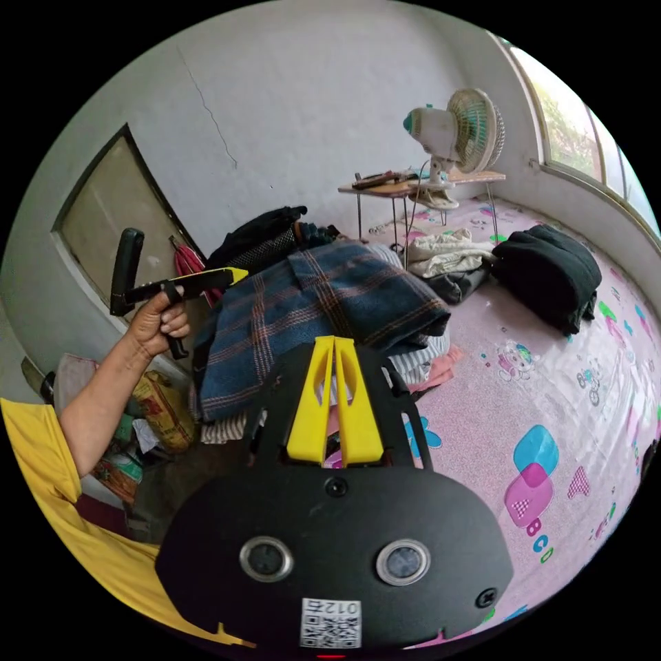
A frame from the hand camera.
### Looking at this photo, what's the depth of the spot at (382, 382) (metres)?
0.085 m

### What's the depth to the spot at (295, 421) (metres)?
0.068 m

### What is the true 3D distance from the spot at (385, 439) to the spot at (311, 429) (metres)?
0.027 m

